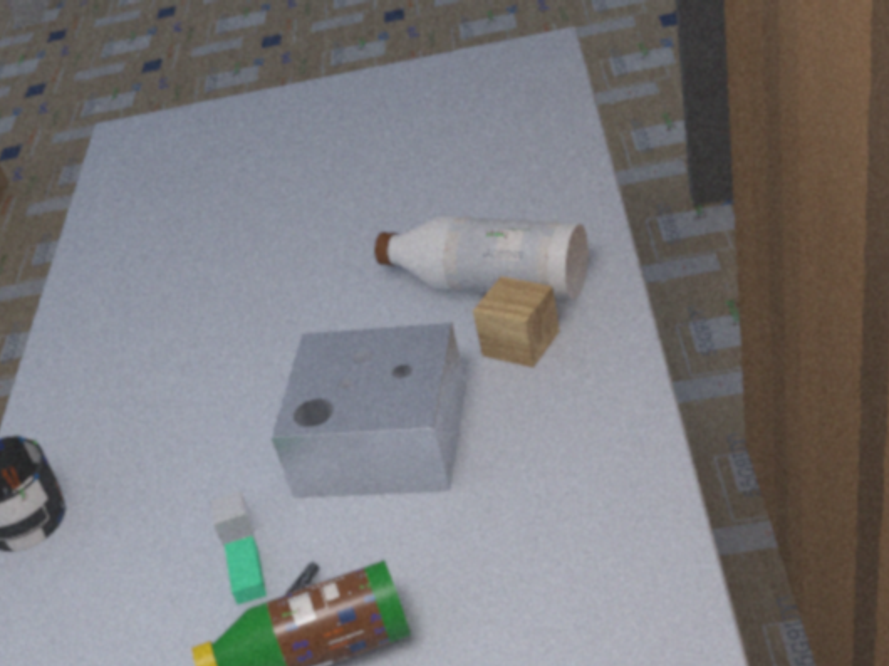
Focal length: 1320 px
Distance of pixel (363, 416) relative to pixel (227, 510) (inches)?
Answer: 4.9
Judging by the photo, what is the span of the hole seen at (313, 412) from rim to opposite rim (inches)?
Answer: 1.2
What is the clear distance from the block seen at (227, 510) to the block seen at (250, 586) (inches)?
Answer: 0.6
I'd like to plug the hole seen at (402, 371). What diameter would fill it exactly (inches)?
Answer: 0.6
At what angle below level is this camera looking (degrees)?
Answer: 38
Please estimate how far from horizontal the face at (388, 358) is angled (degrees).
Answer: 0
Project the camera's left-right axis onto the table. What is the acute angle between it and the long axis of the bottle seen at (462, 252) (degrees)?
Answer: 21
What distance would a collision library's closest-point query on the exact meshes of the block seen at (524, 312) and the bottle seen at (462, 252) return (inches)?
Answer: 0.6
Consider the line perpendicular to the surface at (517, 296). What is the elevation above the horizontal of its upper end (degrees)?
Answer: 90
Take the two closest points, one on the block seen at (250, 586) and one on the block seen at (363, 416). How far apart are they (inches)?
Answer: 2.1
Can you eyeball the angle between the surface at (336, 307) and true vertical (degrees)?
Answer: 90
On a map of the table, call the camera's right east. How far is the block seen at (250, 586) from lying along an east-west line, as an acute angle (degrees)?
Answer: 76
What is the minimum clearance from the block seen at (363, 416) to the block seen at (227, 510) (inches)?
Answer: 1.4
